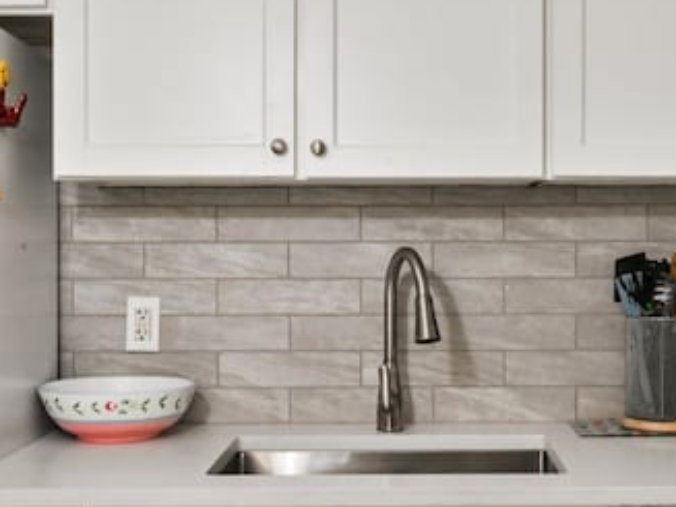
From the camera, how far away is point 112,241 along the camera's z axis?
2425 millimetres

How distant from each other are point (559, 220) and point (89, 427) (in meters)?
1.07

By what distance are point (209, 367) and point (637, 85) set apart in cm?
110

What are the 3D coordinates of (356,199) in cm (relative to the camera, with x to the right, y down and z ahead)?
(4, -12, 239)

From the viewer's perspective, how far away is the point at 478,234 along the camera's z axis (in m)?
2.37

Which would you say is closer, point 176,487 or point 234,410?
point 176,487

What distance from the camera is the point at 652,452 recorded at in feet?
6.50

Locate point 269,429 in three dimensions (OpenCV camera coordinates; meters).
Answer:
(-0.14, 0.38, 2.34)

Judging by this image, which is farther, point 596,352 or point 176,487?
point 596,352

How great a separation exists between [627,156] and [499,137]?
248 mm

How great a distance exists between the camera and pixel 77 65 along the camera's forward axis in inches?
82.1

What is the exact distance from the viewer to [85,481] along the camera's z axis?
185 centimetres

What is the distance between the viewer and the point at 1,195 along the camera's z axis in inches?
81.6

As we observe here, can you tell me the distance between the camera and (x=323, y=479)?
1902 mm

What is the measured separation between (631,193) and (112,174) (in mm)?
1102

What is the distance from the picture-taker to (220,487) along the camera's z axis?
178cm

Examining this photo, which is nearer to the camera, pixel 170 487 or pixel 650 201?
pixel 170 487

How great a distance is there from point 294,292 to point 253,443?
0.35 m

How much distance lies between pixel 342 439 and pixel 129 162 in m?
0.70

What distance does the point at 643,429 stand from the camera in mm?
2156

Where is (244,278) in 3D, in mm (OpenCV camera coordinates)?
(-203, 55, 2406)
